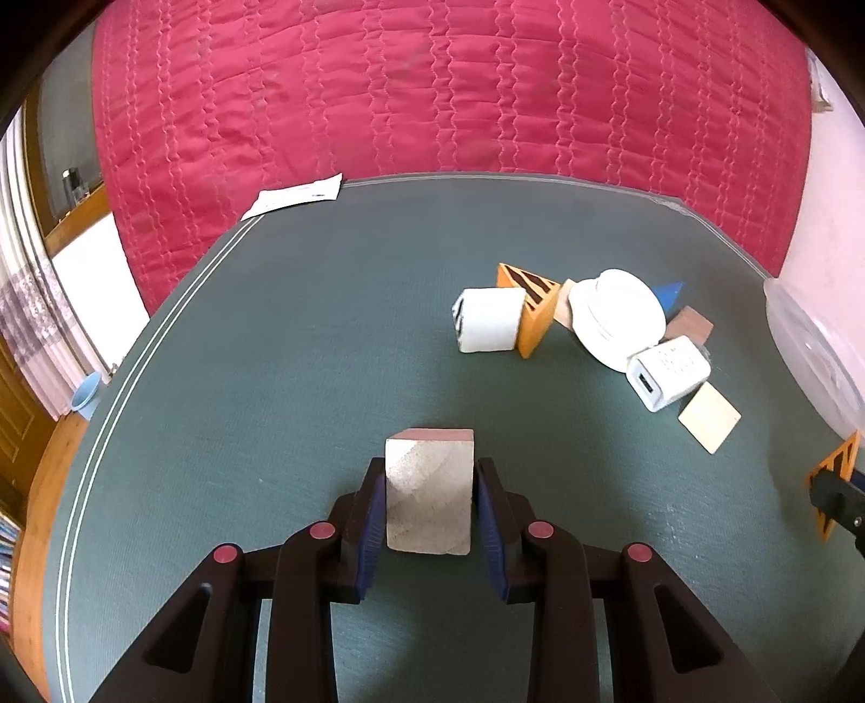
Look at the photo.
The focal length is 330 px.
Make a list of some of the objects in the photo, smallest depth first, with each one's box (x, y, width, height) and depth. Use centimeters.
- white usb charger: [626, 336, 85, 76], 13.9 cm
- white round plastic object: [568, 269, 98, 104], 15.7 cm
- brown wooden block: [664, 306, 50, 40], 17.8 cm
- blue triangular block: [651, 282, 32, 32], 18.9 cm
- white paper: [241, 173, 101, 48], 41.0 cm

